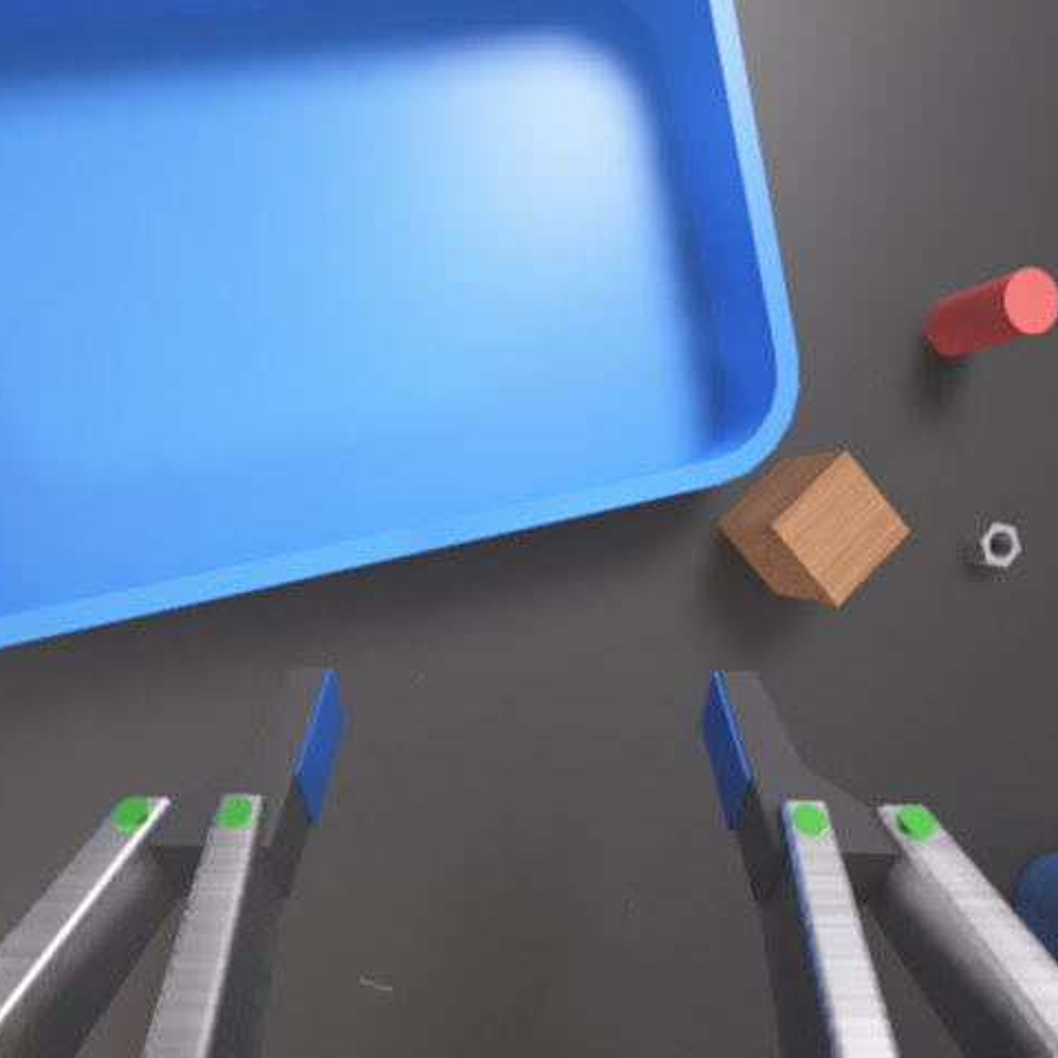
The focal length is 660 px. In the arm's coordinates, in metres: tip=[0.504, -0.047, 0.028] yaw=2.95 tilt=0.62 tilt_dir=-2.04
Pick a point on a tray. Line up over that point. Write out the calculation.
Tray: pixel (199, 287)
Spot straight below the gripper: (478, 635)
Error right in the image ≈ -0.072 m
Error up in the image ≈ 0.091 m
Image right, in the arm's axes = (cos(yaw), sin(yaw)) = (cos(2.95), sin(2.95)) = (-0.982, 0.190)
Image up, in the arm's axes = (-sin(yaw), cos(yaw)) = (-0.190, -0.982)
Move = error right × image right + error up × image up = -0.072 × (-0.982, 0.190) + 0.091 × (-0.190, -0.982) = (0.053, -0.103) m
New position = tip + move = (0.504, -0.047) + (0.053, -0.103) = (0.557, -0.150) m
Length of the move = √(0.053² + (-0.103)²) = 0.116 m
Already lined up (within 0.02 m)? 0.116 ≥ 0.02, so no
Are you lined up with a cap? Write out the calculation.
Cap: pixel (992, 314)
Spot straight below the gripper: (478, 635)
Error right in the image ≈ 0.143 m
Error up in the image ≈ 0.092 m
Image right, in the arm's axes = (cos(yaw), sin(yaw)) = (cos(2.95), sin(2.95)) = (-0.982, 0.190)
Image up, in the arm's axes = (-sin(yaw), cos(yaw)) = (-0.190, -0.982)
Move = error right × image right + error up × image up = 0.143 × (-0.982, 0.190) + 0.092 × (-0.190, -0.982) = (-0.158, -0.063) m
New position = tip + move = (0.504, -0.047) + (-0.158, -0.063) = (0.346, -0.110) m
Length of the move = √((-0.158)² + (-0.063)²) = 0.170 m
Lined up (within 0.02 m)? 0.170 ≥ 0.02, so no
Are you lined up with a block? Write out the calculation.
Block: pixel (814, 527)
Spot straight below the gripper: (478, 635)
Error right in the image ≈ 0.084 m
Error up in the image ≈ 0.031 m
Image right, in the arm's axes = (cos(yaw), sin(yaw)) = (cos(2.95), sin(2.95)) = (-0.982, 0.190)
Image up, in the arm's axes = (-sin(yaw), cos(yaw)) = (-0.190, -0.982)
Move = error right × image right + error up × image up = 0.084 × (-0.982, 0.190) + 0.031 × (-0.190, -0.982) = (-0.088, -0.014) m
New position = tip + move = (0.504, -0.047) + (-0.088, -0.014) = (0.416, -0.061) m
Length of the move = √((-0.088)² + (-0.014)²) = 0.089 m
Lined up (within 0.02 m)? 0.089 ≥ 0.02, so no
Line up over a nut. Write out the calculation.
Nut: pixel (999, 549)
Spot straight below the gripper: (478, 635)
Error right in the image ≈ 0.168 m
Error up in the image ≈ 0.025 m
Image right, in the arm's axes = (cos(yaw), sin(yaw)) = (cos(2.95), sin(2.95)) = (-0.982, 0.190)
Image up, in the arm's axes = (-sin(yaw), cos(yaw)) = (-0.190, -0.982)
Move = error right × image right + error up × image up = 0.168 × (-0.982, 0.190) + 0.025 × (-0.190, -0.982) = (-0.170, 0.007) m
New position = tip + move = (0.504, -0.047) + (-0.170, 0.007) = (0.334, -0.040) m
Length of the move = √((-0.170)² + 0.007²) = 0.170 m
Already lined up (within 0.02 m)? 0.170 ≥ 0.02, so no
